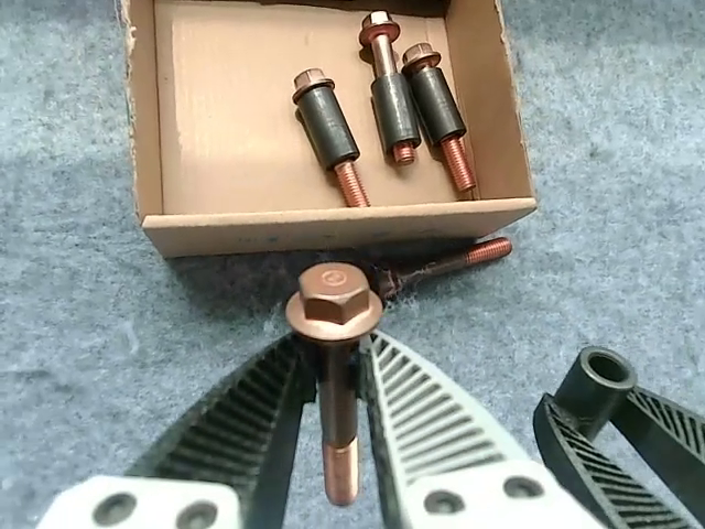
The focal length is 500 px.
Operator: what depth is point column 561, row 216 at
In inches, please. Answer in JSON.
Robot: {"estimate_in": 10.3}
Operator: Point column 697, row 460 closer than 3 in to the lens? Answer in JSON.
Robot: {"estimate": false}
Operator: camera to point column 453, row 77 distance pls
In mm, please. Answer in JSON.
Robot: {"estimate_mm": 262}
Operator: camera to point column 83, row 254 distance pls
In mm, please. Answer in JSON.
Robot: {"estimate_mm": 209}
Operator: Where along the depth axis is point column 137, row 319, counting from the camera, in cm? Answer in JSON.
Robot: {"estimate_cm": 20.8}
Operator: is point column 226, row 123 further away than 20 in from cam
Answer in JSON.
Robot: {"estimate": false}
